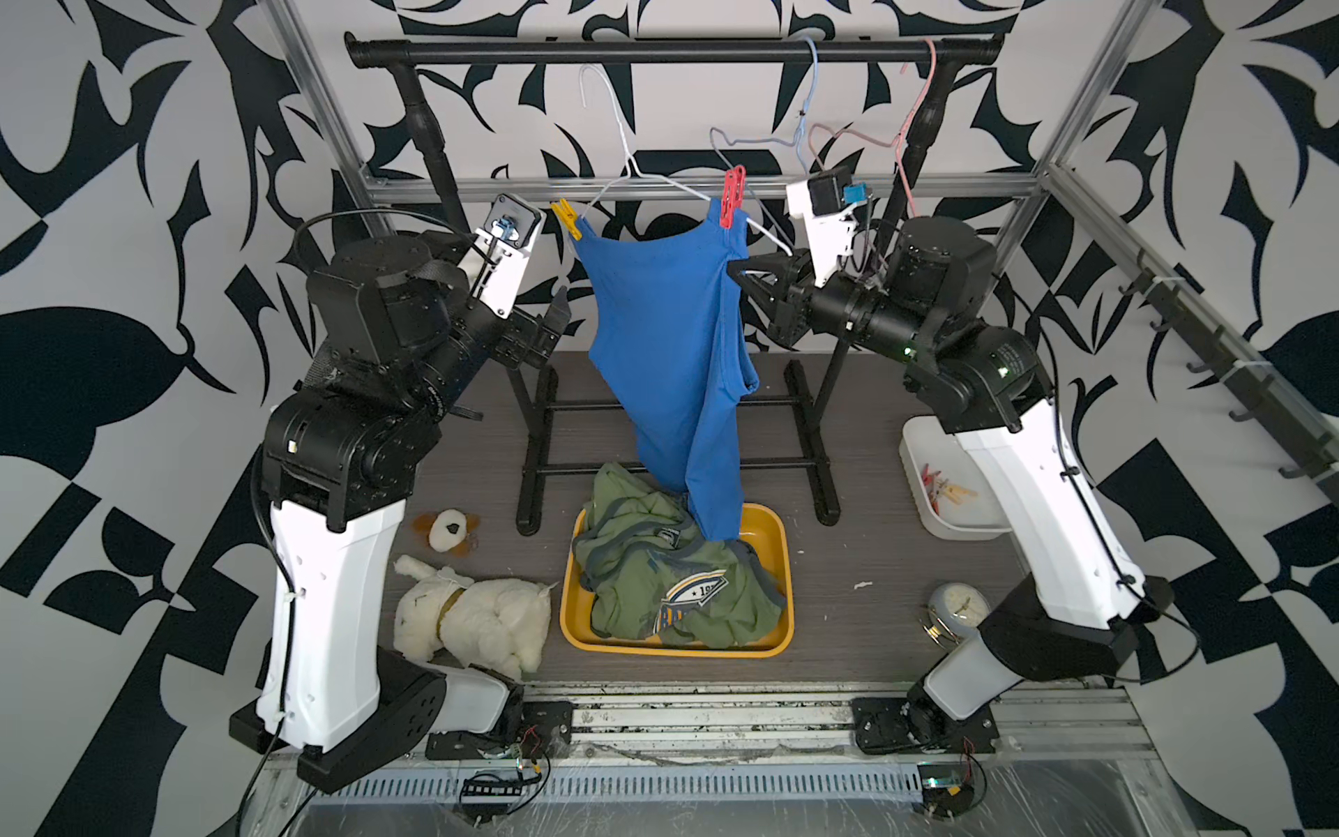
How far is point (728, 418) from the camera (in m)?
0.67
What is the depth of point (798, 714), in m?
0.77
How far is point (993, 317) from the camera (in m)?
1.10
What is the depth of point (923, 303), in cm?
41.5
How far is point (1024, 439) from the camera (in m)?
0.40
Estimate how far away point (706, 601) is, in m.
0.78
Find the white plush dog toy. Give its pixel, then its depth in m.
(501, 626), 0.741 m
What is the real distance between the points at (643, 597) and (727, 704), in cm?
20.1
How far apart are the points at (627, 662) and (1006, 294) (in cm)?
99.0
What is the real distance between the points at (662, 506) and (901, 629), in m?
0.43
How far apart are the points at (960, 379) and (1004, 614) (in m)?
0.24
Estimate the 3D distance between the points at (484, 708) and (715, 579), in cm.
34.9
